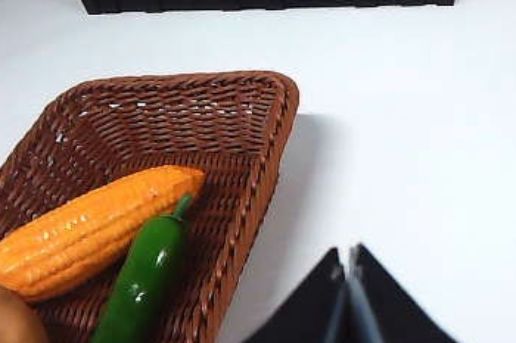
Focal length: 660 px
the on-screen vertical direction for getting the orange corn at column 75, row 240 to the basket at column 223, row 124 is up
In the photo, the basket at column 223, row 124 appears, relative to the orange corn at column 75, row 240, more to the right.
